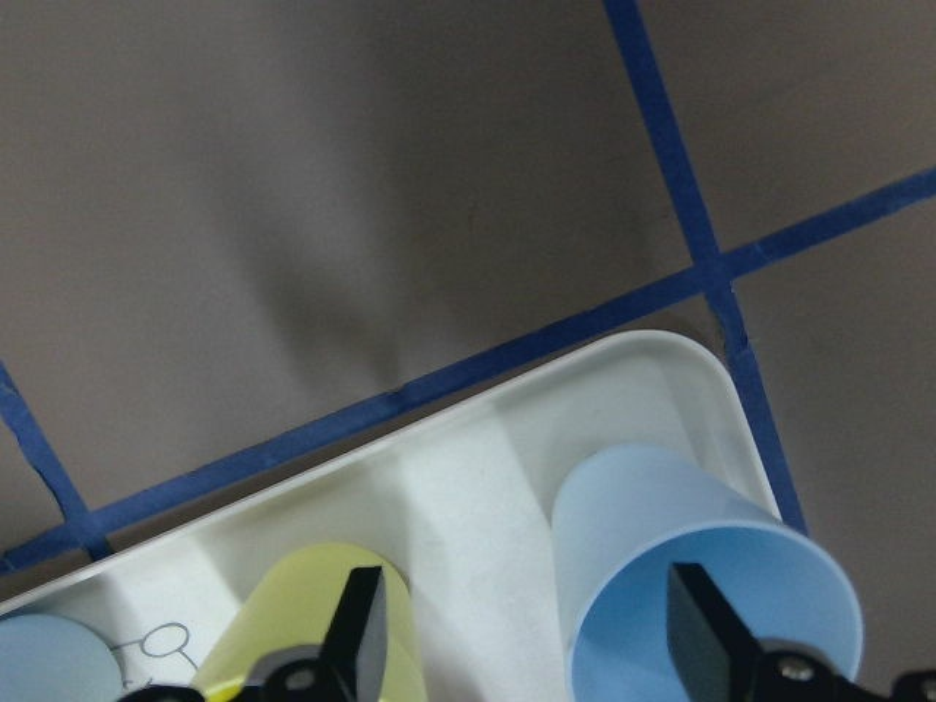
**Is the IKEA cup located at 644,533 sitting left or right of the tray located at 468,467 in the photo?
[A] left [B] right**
[B] right

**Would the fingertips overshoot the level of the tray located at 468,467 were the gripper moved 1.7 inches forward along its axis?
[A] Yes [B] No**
[B] No

